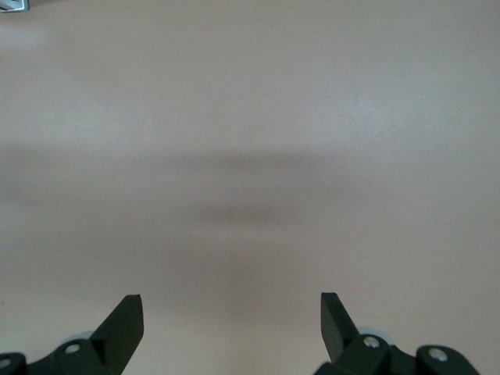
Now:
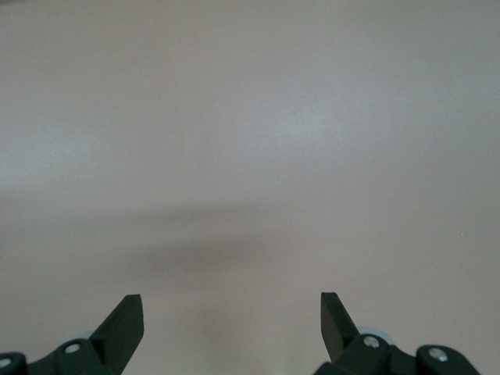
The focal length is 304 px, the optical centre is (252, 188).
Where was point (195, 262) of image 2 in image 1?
[229, 305]
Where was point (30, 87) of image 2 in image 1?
[75, 95]
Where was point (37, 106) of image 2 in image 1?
[81, 117]
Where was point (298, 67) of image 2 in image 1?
[379, 95]
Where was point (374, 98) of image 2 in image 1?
[481, 143]
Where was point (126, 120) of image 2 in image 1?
[168, 141]
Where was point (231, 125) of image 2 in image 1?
[286, 159]
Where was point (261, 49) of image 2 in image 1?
[334, 69]
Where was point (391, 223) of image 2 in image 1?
[478, 304]
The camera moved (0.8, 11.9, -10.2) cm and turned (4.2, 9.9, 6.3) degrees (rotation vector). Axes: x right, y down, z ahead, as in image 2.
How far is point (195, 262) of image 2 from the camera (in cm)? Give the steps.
Same point in image 1: (229, 305)
Lens distortion: small
With the camera's turn undone = (229, 305) rotated by (-4.2, -9.9, -6.3) degrees = (189, 340)
Parallax in y = 340 - 262 = 78 px
Pixels from centre = 340 - 188 = 152 px
Depth = (focal length * move down - pixels from centre * move ahead) / parallax = (304 * 11.9 - 152 * (-10.2)) / 78 = (3617.6 - (-1550.4)) / 78 = 5168 / 78 = 66.3 cm
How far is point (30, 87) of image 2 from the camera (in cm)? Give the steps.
Same point in image 1: (75, 95)
Lens distortion: small
With the camera's turn undone = (75, 95) rotated by (-4.2, -9.9, -6.3) degrees = (-9, 134)
Parallax in y = 134 - 87 = 47 px
Pixels from centre = 134 - 188 = -54 px
Depth = (focal length * move down - pixels from centre * move ahead) / parallax = (304 * 11.9 - (-54) * (-10.2)) / 47 = (3617.6 - 550.8) / 47 = 3066.8 / 47 = 65.3 cm
